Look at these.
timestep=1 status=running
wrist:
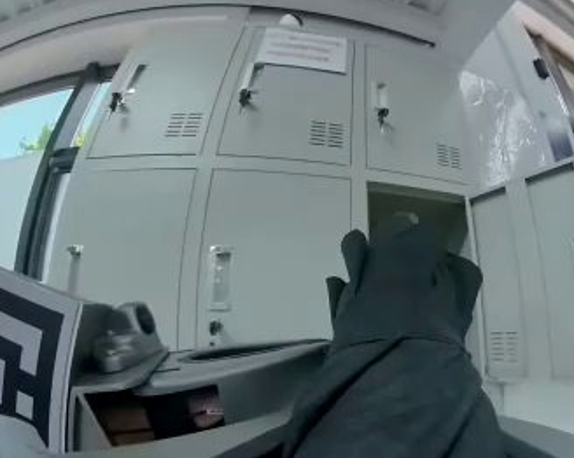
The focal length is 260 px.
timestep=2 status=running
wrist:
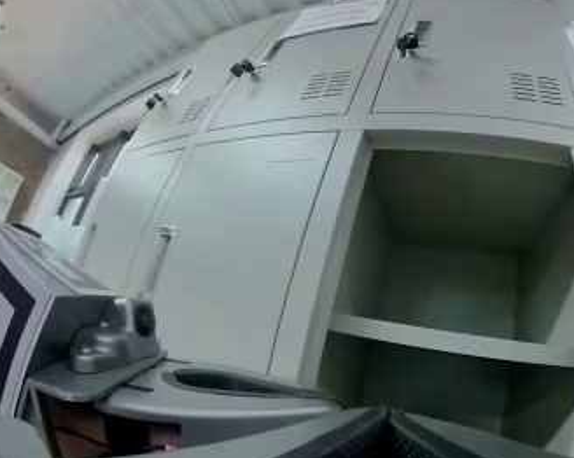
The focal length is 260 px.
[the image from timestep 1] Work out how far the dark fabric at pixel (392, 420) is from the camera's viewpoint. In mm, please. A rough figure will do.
55 millimeters

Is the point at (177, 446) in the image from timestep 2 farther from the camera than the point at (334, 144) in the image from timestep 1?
no

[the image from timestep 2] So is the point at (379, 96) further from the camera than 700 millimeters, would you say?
no

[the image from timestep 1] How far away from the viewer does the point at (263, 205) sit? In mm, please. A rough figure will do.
492 millimeters

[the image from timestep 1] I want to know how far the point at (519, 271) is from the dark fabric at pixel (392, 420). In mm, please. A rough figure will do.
494 millimeters

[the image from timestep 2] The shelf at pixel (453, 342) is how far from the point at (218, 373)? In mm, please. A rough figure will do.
209 millimeters

